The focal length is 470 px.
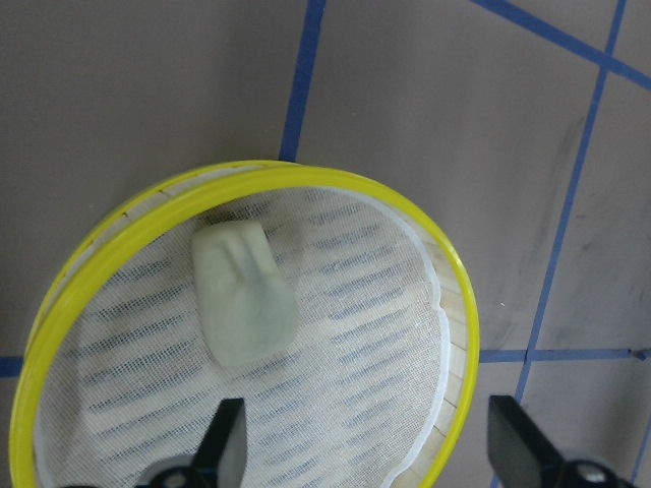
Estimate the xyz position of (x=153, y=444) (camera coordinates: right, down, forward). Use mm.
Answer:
(-85, 97, 226)

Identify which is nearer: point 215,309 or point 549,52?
point 215,309

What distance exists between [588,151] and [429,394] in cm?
22.9

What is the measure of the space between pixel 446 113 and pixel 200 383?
0.701ft

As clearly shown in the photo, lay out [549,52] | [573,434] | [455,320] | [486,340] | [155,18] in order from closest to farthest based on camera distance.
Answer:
[155,18]
[455,320]
[549,52]
[486,340]
[573,434]

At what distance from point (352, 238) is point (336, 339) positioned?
0.06m

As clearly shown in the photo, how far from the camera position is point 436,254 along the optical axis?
263 mm

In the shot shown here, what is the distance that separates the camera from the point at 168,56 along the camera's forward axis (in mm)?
216

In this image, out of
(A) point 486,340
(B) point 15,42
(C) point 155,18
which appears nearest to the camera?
(B) point 15,42

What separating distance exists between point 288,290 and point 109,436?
0.346ft

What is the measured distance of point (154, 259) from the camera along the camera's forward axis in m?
0.21

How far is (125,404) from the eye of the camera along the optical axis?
0.22 metres

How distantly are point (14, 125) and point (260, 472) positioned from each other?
207 mm

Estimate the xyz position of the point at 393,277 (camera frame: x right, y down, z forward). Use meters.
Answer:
(0.036, 0.020, 0.270)

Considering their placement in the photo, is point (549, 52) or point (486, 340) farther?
point (486, 340)

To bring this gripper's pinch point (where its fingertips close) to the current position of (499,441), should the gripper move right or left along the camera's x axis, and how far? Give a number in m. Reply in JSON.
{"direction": "right", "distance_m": 0.038}

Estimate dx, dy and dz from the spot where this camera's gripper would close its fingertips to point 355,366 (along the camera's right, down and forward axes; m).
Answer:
(0.003, 0.013, 0.110)

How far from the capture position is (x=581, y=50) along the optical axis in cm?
34.0

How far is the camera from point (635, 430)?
499 millimetres

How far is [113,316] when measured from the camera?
0.21 m

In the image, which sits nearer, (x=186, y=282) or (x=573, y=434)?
(x=186, y=282)

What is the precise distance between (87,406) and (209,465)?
12.6 cm

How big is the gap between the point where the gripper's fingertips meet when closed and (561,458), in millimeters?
65

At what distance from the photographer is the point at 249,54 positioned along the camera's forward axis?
0.23 m

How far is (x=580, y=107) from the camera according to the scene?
1.156 feet

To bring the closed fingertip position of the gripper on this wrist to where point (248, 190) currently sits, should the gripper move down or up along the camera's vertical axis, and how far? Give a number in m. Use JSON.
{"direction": "up", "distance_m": 0.080}

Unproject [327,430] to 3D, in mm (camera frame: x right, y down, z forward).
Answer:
(-2, 108, 270)
